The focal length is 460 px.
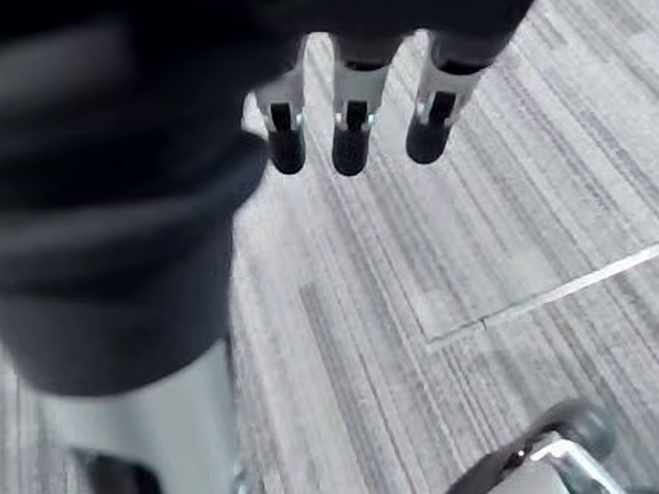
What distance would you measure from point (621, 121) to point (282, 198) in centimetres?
40.6

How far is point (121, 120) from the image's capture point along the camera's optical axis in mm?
49

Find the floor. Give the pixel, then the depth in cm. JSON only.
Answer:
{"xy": [600, 143], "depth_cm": 49.0}

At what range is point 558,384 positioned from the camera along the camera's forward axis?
0.428 meters

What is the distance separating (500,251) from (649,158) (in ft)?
0.598

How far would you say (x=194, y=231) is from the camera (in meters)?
0.061

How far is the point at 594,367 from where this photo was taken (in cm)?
42.4

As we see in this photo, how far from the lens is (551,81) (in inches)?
21.00

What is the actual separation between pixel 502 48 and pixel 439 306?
0.412 metres

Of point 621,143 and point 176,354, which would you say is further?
point 621,143

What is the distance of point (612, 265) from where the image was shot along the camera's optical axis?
0.449m

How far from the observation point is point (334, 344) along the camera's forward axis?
0.506 meters

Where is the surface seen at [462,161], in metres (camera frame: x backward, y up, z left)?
(-0.536, 0.102, -0.157)

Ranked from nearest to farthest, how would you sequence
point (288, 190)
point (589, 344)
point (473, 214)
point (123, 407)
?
point (123, 407)
point (589, 344)
point (473, 214)
point (288, 190)

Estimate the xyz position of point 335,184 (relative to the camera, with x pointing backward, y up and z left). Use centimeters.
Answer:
(-58.4, 8.1, -0.8)

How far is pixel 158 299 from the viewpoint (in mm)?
70

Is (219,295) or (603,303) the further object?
(603,303)

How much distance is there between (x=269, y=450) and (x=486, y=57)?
1.534 ft
